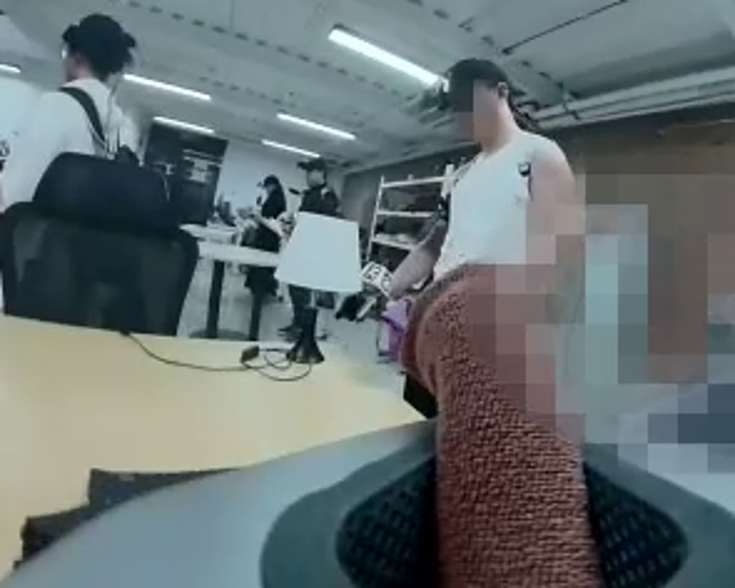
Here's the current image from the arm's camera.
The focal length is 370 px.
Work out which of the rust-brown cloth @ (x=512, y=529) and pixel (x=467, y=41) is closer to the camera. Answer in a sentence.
The rust-brown cloth @ (x=512, y=529) is closer to the camera.
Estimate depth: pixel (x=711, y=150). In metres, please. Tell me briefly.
1.81m.
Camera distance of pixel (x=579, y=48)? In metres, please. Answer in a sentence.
It's about 2.22m away.
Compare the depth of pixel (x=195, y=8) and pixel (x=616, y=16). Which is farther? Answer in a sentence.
Pixel (x=195, y=8) is farther.
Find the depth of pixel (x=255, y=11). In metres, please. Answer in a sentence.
I'd estimate 2.97m.
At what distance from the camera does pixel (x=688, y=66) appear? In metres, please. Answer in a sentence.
It's roughly 1.83m from the lens.
